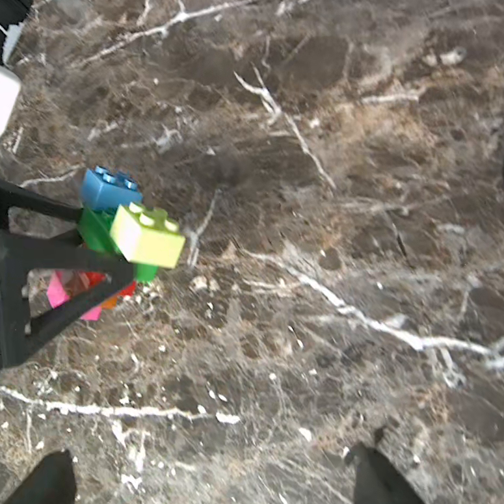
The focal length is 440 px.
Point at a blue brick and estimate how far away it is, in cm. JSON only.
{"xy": [108, 188], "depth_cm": 29.3}
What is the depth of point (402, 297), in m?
0.291
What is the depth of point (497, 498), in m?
0.232
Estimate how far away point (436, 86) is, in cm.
33.4
